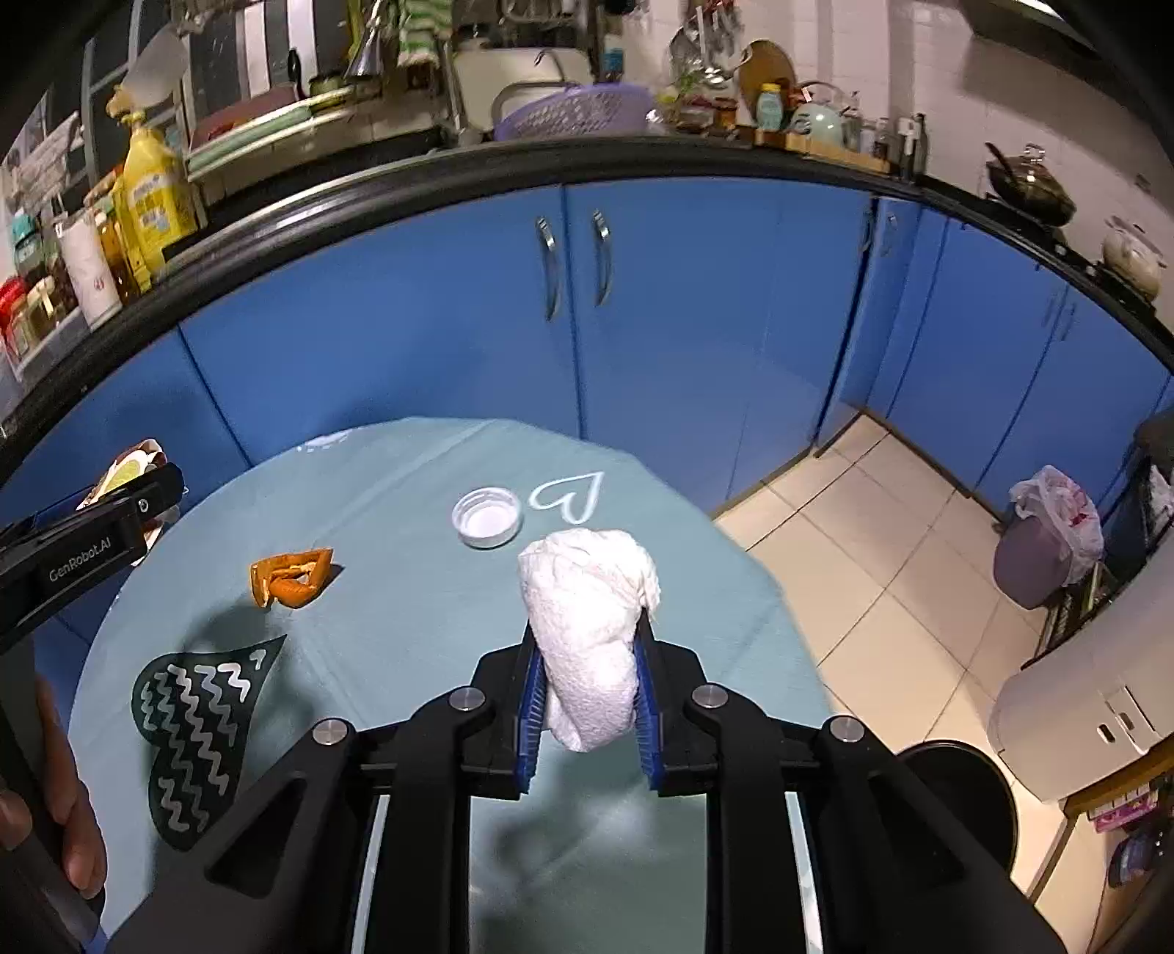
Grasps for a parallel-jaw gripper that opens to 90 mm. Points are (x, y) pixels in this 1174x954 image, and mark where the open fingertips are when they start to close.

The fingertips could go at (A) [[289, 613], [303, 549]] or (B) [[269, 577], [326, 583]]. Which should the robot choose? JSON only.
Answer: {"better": "A", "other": "too_narrow"}

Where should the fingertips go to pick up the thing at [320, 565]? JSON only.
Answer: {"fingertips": [[288, 617], [307, 546]]}

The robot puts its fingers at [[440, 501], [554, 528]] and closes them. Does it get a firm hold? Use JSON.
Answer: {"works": true}

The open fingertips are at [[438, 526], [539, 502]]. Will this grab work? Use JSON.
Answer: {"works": true}

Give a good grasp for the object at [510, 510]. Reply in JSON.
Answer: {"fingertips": [[442, 537], [538, 506]]}

